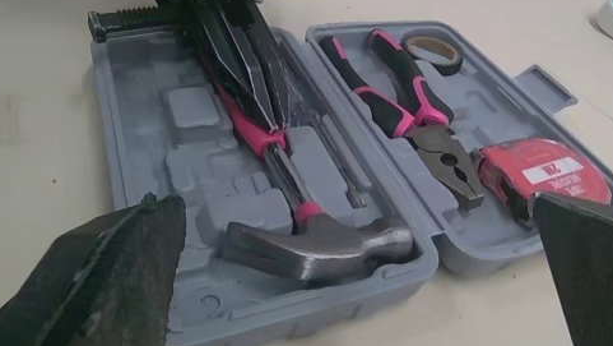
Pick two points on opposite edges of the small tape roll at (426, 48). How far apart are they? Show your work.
True size ≈ 4.3 cm
Opposite edges: (407, 37), (459, 67)
Size in pixels = √((459 − 407)² + (67 − 37)²) = 60 px
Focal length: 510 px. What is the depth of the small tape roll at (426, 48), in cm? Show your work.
Distance = focal length × true size / size in pixels = 510 × 4.3 / 60 = 36.5 cm
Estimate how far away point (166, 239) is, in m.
0.088
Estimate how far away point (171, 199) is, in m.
0.092
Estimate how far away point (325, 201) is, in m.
0.226
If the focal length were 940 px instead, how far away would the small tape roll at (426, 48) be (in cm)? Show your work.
Distance = focal length × true size / size in pixels = 940 × 4.3 / 60 = 67.4 cm
